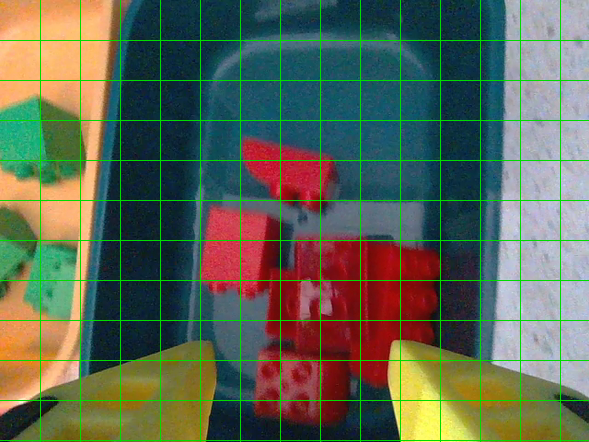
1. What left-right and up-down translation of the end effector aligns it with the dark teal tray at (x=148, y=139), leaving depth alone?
Jog 7.7 cm left and 3.0 cm up.
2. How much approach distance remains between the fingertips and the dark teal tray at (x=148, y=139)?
That'd be 11.4 cm.
